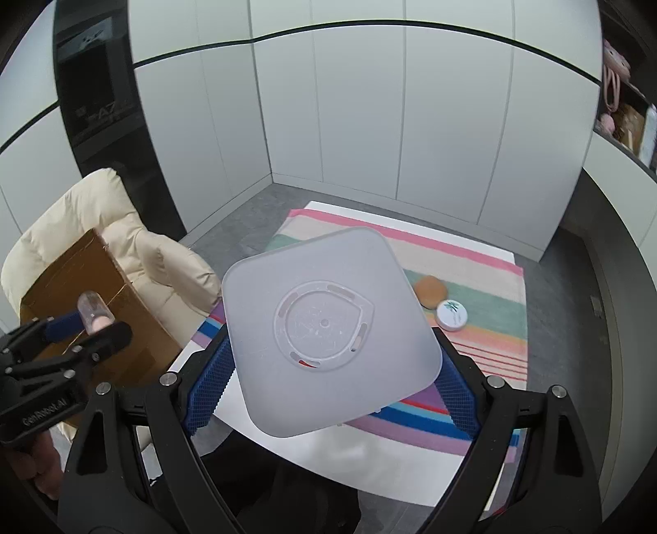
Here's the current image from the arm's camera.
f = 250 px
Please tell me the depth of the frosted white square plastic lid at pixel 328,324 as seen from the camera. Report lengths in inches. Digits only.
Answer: 3.9
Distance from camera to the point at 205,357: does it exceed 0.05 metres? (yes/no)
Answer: Yes
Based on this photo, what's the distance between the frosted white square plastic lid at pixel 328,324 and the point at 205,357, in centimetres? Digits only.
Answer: 5.1
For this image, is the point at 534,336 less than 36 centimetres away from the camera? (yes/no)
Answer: No
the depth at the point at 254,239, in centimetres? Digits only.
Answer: 129.7
